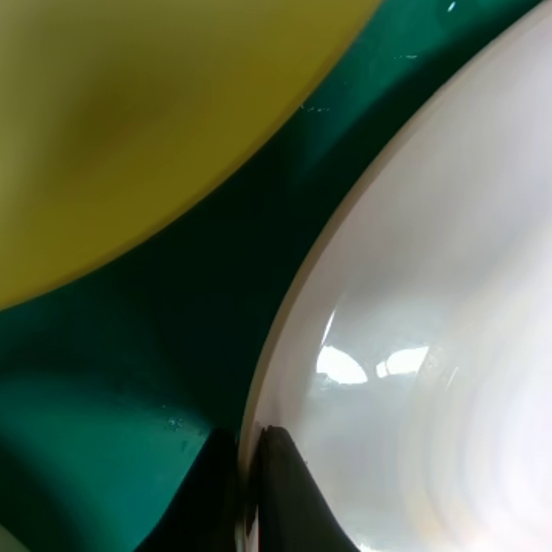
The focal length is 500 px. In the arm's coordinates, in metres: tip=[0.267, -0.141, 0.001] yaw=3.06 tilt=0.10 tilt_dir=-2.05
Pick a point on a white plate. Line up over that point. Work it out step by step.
White plate: at (498, 381)
Spot straight below the gripper: (242, 424)
Gap right in the image ≈ 0.051 m
Gap up in the image ≈ 0.010 m
Image right, in the arm's axes = (cos(yaw), sin(yaw)) = (cos(3.06), sin(3.06)) = (-0.997, 0.082)
Image up, in the arm's axes = (-sin(yaw), cos(yaw)) = (-0.082, -0.997)
Move = gap right × image right + gap up × image up = 0.051 × (-0.997, 0.082) + 0.010 × (-0.082, -0.997) = (-0.052, -0.006) m
Target = tip + move = (0.267, -0.141) + (-0.052, -0.006) = (0.215, -0.147) m
Distance to move = √((-0.052)² + (-0.006)²) = 0.052 m
Lined up before moving (within 0.02 m)? 0.052 ≥ 0.02, so no
